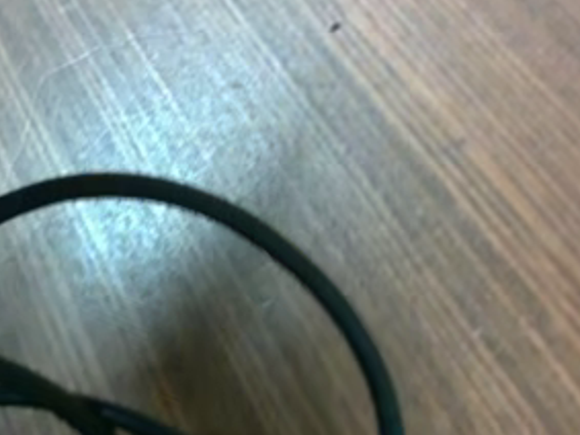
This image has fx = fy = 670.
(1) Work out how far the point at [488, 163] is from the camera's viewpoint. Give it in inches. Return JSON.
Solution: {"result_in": 6.9}
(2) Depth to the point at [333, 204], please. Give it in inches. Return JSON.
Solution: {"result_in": 6.6}
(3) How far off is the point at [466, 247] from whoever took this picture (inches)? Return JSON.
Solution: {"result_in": 6.4}
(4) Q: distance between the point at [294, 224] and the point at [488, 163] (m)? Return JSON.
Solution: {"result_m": 0.050}
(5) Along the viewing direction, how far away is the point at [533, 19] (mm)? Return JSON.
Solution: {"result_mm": 201}
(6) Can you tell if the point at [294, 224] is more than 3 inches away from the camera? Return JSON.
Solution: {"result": true}
